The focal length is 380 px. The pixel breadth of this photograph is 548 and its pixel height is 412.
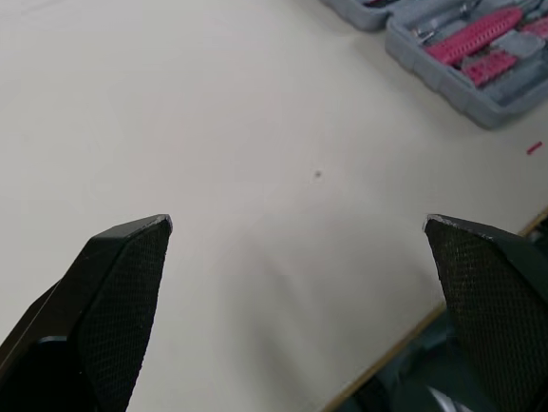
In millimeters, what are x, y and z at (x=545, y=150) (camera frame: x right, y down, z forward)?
(177, -36, 242)

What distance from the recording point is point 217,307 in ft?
0.620

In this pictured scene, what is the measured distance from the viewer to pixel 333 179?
9.09 inches

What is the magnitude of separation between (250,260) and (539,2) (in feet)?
1.052

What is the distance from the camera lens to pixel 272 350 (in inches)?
7.16

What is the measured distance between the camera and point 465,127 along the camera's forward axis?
0.251m

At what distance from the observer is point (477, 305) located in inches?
3.13

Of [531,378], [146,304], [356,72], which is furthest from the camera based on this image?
[356,72]

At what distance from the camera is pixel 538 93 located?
0.800 feet

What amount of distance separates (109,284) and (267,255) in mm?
144

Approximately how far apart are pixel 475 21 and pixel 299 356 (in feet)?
0.925

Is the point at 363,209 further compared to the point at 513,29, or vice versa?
the point at 513,29

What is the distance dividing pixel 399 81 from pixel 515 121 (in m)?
0.082

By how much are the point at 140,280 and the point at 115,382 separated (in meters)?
0.020

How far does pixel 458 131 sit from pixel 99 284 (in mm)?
249

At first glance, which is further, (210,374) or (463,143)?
(463,143)

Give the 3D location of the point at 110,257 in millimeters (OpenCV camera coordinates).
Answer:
(-30, 10, 69)

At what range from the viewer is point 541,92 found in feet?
0.803

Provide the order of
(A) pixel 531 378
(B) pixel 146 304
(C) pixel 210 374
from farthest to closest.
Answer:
(C) pixel 210 374, (B) pixel 146 304, (A) pixel 531 378

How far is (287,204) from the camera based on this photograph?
22.2cm

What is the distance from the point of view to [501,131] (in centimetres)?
24.9

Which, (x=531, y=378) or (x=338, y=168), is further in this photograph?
(x=338, y=168)

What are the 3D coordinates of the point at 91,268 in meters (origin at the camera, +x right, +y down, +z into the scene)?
(-0.033, 0.011, 0.066)
